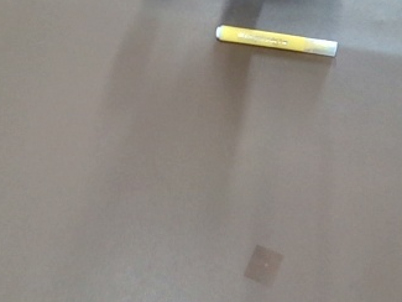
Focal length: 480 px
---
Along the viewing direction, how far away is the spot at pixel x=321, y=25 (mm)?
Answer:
565 mm
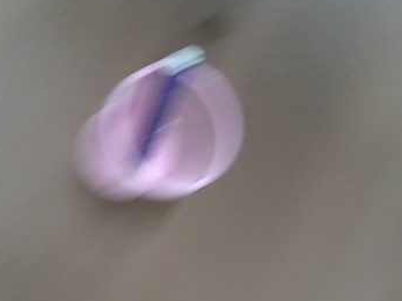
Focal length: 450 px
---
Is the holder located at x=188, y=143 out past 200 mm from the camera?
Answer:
Yes
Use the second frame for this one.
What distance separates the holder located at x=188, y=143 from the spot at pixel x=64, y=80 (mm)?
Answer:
120 mm
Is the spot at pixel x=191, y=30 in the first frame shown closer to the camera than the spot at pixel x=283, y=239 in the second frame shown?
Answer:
No
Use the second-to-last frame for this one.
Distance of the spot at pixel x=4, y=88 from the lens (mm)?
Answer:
490 mm
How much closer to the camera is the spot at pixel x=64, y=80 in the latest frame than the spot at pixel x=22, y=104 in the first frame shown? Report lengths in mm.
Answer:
109 mm
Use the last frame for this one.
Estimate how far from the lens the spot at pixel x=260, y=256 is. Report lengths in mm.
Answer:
436 mm
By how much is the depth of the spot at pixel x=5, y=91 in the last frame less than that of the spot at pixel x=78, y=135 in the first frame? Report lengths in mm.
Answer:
111 mm
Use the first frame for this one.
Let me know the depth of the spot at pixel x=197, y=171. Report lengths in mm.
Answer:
439 mm
